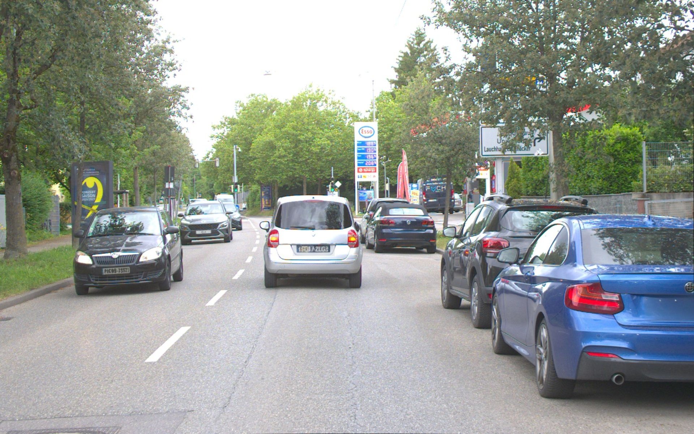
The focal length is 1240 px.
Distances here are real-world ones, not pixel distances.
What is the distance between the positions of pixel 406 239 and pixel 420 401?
25.4 m

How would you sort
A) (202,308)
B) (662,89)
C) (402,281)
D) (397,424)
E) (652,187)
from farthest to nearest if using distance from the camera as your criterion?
(652,187) > (402,281) > (202,308) > (662,89) > (397,424)

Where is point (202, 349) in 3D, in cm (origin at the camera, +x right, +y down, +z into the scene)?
(-143, 138, 1250)

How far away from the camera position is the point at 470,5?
23.1 m

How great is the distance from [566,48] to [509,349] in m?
11.4

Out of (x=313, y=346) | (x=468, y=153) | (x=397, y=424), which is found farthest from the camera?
(x=468, y=153)

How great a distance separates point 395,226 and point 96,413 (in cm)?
2584

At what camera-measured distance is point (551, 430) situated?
27.0 feet

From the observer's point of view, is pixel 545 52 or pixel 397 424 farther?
pixel 545 52

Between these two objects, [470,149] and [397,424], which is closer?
[397,424]

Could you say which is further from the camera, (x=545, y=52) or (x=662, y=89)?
(x=545, y=52)

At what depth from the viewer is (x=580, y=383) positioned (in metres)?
8.86

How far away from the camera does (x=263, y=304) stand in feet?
58.1

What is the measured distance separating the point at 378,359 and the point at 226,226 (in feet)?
110

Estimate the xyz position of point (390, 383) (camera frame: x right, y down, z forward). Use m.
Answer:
(0.38, 1.40, 10.24)

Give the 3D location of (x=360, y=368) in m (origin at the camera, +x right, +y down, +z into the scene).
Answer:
(0.14, 1.41, 11.26)

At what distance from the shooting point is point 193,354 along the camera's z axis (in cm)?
1221

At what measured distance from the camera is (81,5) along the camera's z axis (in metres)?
21.4

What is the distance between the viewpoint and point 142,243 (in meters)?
21.6

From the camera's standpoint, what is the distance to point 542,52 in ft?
74.5

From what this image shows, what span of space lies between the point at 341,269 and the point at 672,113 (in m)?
7.43

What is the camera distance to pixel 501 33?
77.4ft

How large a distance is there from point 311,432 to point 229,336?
5651 mm
